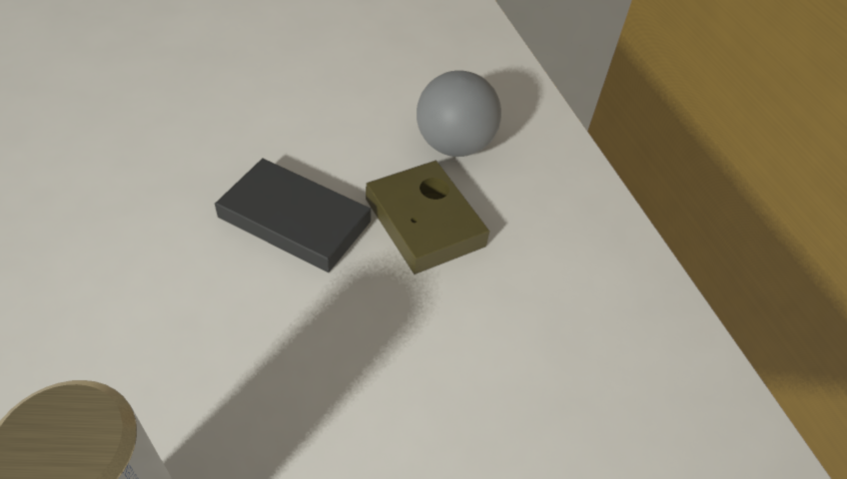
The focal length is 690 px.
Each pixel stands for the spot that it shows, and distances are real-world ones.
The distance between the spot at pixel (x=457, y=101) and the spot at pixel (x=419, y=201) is 80 mm.
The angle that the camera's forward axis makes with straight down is 40 deg.
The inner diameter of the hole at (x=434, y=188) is 22 mm.
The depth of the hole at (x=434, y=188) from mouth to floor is 16 mm.
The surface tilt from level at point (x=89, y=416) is 0 deg.
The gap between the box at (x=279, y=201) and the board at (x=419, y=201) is 6 mm.
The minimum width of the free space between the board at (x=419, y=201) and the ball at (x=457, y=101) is 10 mm.
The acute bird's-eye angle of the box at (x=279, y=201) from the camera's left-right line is 29 deg.
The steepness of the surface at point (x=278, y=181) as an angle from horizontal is 0 deg.
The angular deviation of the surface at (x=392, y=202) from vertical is 90 deg.
